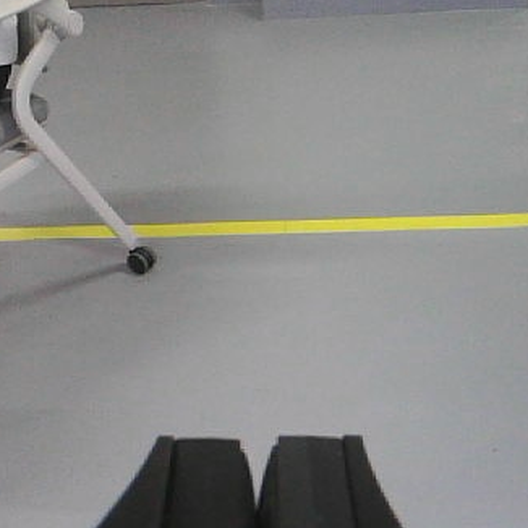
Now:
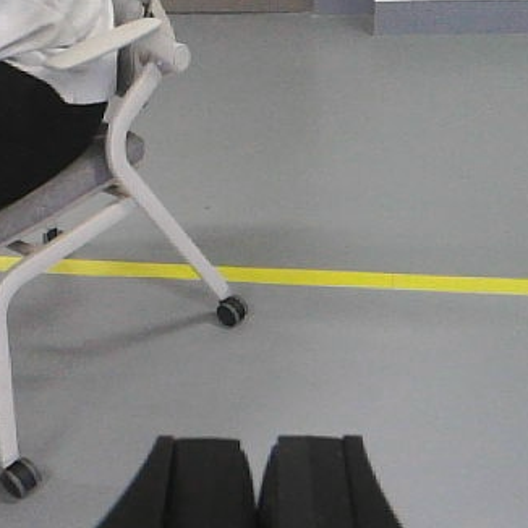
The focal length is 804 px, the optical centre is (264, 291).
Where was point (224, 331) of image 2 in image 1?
[136, 278]
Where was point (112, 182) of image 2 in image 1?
[20, 139]
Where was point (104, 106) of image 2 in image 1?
[8, 69]
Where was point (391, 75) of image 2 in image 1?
[280, 54]
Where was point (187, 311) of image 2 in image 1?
[100, 264]
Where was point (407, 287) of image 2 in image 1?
[297, 230]
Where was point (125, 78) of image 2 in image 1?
[25, 45]
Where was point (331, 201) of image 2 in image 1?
[228, 165]
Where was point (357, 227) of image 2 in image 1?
[252, 185]
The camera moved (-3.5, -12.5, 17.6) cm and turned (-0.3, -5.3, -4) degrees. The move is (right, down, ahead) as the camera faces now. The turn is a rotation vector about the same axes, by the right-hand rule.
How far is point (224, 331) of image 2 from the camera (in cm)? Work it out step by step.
Same point in image 1: (136, 278)
Lens distortion: small
With the camera's turn undone = (136, 278) rotated by (0.3, 5.3, 4) degrees = (213, 268)
Shift in y = 268 − 331 = -63 px
Pixels from centre = 268 − 291 = -23 px
Depth = (focal length × move down − pixels from centre × move ahead) ÷ shift = (804 × (-12.5) − (-23) × 17.6) ÷ (-63) = (-10050 − (-404.8)) ÷ (-63) = -9645.2 ÷ (-63) = 153.1 cm
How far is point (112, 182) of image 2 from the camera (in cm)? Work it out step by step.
Same point in image 1: (20, 139)
Lens distortion: small
With the camera's turn undone = (20, 139) rotated by (0.3, 5.3, 4) degrees = (110, 124)
Shift in y = 124 − 182 = -58 px
Pixels from centre = 124 − 291 = -167 px
Depth = (focal length × move down − pixels from centre × move ahead) ÷ shift = (804 × (-12.5) − (-167) × 17.6) ÷ (-58) = (-10050 − (-2939.2)) ÷ (-58) = -7110.8 ÷ (-58) = 122.6 cm
